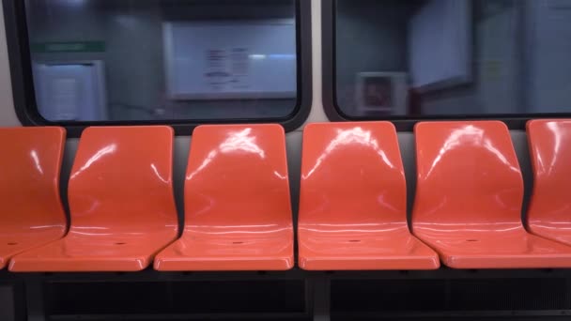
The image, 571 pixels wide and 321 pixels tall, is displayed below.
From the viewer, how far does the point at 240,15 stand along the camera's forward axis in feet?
8.50

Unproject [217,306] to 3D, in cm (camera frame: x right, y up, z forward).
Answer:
(-34, -74, 184)

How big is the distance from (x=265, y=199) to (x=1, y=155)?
1.30 meters

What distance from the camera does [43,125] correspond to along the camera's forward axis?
77.4 inches

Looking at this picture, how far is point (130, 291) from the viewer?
6.11 feet

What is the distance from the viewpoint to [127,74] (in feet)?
7.62

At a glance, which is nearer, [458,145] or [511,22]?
[458,145]

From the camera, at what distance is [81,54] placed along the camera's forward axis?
7.19 ft

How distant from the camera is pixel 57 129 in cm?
177

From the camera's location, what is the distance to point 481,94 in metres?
2.04

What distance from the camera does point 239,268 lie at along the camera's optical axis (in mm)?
1216

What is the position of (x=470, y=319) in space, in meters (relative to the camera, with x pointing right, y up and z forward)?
(0.87, -0.75, 1.73)

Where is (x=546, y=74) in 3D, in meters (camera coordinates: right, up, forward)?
(1.47, 0.49, 2.06)

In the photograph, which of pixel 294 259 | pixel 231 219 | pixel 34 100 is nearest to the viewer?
pixel 294 259

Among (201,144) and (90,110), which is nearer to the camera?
(201,144)

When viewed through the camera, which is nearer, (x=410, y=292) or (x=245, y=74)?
(x=410, y=292)

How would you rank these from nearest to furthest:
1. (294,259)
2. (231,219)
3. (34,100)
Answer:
(294,259) → (231,219) → (34,100)

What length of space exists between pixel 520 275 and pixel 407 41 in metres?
1.48

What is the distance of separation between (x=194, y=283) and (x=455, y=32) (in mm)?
2060

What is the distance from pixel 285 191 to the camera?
1620 mm

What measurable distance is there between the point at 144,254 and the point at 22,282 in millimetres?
600

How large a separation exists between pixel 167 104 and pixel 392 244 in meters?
1.56

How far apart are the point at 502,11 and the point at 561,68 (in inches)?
18.0
